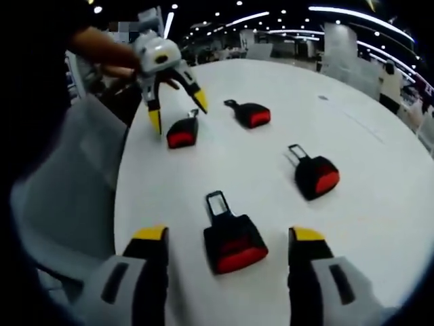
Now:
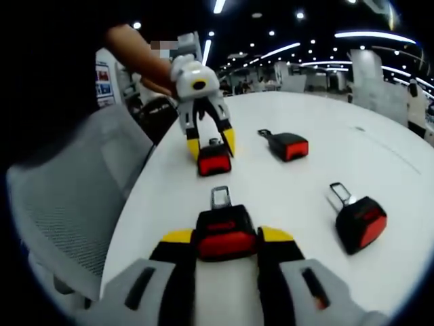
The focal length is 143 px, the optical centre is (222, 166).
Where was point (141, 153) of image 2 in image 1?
[118, 139]
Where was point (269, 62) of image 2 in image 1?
[234, 29]
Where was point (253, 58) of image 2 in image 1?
[218, 26]
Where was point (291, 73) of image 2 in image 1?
[257, 39]
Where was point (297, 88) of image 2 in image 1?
[263, 55]
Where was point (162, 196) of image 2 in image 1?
[149, 171]
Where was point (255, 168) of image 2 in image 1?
[225, 136]
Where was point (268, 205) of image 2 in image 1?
[239, 164]
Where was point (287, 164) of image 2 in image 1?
[252, 130]
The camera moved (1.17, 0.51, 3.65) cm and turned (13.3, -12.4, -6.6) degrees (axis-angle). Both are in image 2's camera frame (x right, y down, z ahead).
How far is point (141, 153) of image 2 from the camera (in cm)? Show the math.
Match in image 1: (118, 139)
Lens distortion: too large to triangulate
Estimated depth ≈ 34.2 cm
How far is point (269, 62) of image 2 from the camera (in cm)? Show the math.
Match in image 1: (234, 29)
Lens distortion: too large to triangulate
Estimated depth ≈ 471.9 cm
